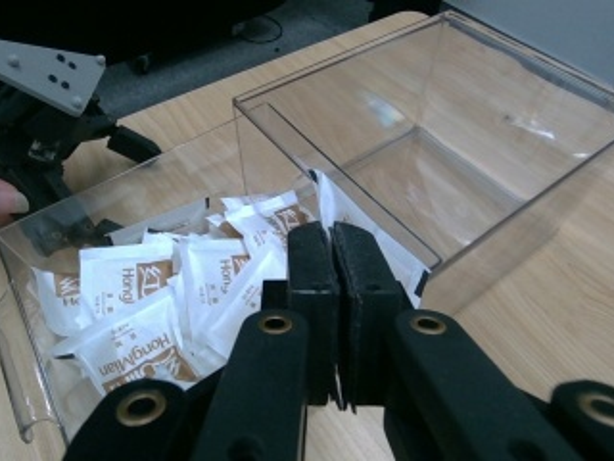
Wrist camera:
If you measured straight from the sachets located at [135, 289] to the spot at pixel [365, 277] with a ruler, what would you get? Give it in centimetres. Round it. 17 cm
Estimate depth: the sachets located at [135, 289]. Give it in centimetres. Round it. 22 cm
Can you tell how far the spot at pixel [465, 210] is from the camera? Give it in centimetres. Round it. 34 cm
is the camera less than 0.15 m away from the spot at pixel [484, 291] nope
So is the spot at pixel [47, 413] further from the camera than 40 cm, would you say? nope
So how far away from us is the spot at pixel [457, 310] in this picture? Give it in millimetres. 286 mm
